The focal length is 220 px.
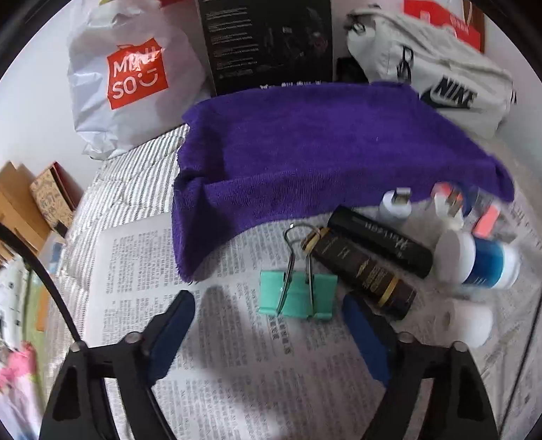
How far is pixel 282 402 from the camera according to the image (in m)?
0.079

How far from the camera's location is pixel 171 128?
29.5 cm

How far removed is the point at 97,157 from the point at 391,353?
1.398ft

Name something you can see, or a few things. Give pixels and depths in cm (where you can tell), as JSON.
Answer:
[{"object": "Miniso bag", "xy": [132, 79], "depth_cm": 18.9}, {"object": "white-capped blue bottle", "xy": [479, 260]}, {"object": "small white roll", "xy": [462, 322]}, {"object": "newspaper", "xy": [237, 378], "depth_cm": 9.1}, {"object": "mint binder clip", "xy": [296, 296], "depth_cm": 10.9}, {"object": "pink tube", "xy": [485, 220]}]

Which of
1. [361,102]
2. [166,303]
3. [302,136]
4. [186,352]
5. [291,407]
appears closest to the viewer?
[291,407]

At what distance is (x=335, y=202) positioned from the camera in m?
0.149

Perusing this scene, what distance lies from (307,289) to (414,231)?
0.329 feet

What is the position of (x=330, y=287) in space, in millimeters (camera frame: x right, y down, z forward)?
(31, 35, 106)

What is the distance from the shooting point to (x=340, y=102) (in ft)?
0.893

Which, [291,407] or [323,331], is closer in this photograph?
[291,407]

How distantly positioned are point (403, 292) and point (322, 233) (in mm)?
64

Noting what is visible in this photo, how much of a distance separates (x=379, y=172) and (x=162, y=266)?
0.166m

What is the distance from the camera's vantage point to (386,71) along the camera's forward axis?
0.262 meters

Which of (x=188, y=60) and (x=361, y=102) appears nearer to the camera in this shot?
(x=188, y=60)

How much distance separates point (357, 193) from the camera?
144 mm

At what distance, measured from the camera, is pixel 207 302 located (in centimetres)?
12.2

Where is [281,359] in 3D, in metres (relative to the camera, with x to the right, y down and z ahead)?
(0.005, 0.073, 0.097)

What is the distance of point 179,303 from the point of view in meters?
0.090
